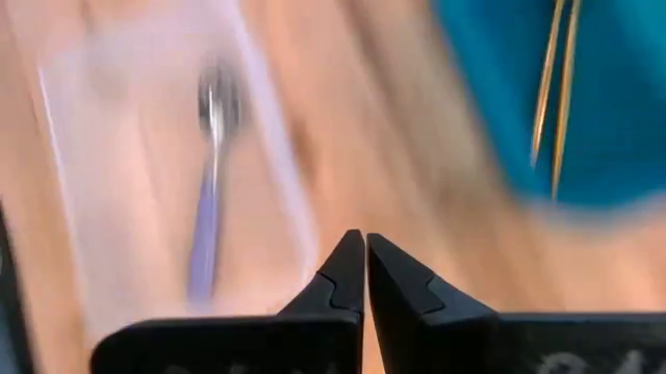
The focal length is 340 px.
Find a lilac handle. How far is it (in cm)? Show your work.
Position in the image: (204, 248)
Opposite edges: (199, 303), (212, 160)
Size in the image = √((212 − 199)² + (303 − 160)²) = 144 px
Physical size ≈ 10.2 cm
Depth = focal length × physical size ÷ size in the image = 340 × 10.2 ÷ 144 = 24.1 cm
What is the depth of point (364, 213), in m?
0.222
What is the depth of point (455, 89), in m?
0.219
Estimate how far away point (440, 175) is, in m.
0.217
